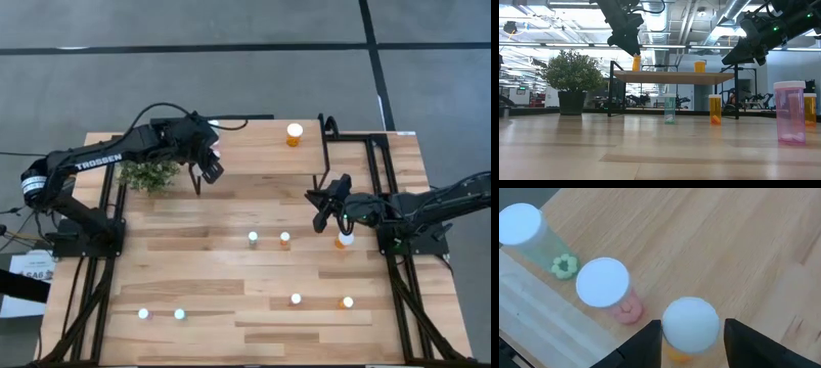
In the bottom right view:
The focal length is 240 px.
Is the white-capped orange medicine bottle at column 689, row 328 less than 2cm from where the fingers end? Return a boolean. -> True
